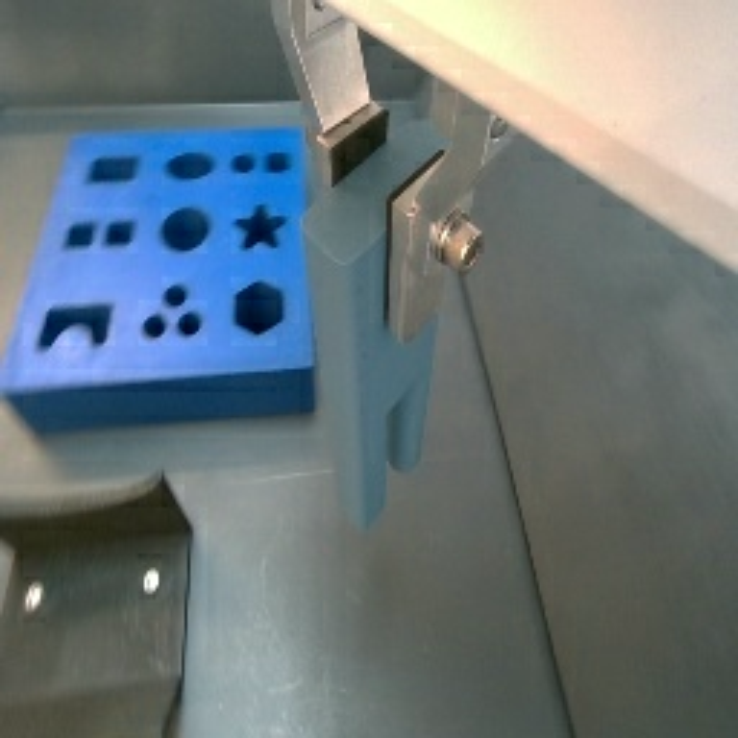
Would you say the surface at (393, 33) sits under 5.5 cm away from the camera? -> No
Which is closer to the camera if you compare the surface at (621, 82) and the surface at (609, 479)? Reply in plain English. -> Looking at the surface at (621, 82) and the surface at (609, 479), the camera sits closer to the surface at (621, 82).
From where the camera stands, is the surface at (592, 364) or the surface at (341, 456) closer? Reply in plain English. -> Of the two, the surface at (592, 364) and the surface at (341, 456), the one nearest the camera is the surface at (341, 456).
